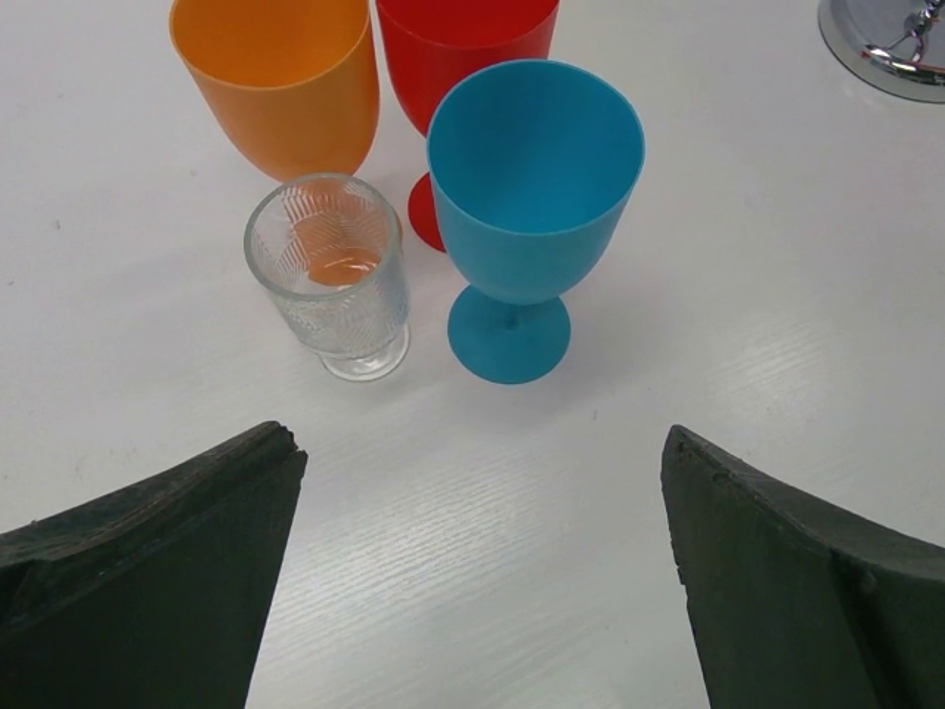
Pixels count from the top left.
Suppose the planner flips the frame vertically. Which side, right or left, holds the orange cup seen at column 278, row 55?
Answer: left
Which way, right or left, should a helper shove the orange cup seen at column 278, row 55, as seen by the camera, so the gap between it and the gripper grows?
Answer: left
